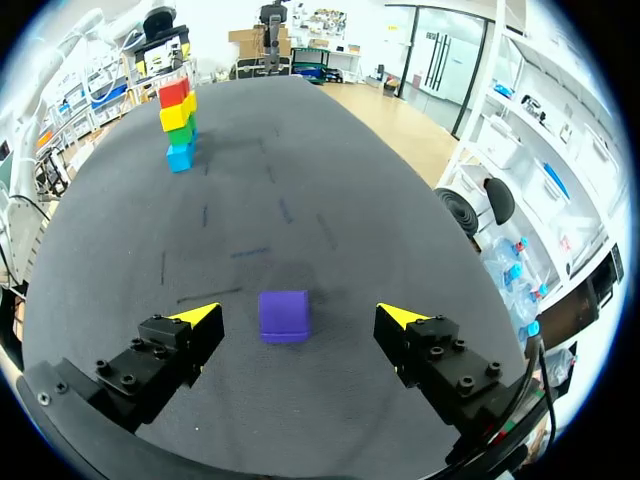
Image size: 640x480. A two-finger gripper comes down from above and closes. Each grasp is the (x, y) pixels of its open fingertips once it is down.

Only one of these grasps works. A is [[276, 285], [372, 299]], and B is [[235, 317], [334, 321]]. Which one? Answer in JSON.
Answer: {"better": "B", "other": "slips"}

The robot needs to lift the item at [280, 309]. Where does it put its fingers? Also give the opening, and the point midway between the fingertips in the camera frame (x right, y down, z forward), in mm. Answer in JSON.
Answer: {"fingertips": [[248, 321], [321, 321]], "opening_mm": 52, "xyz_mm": [-16, 63, 141]}

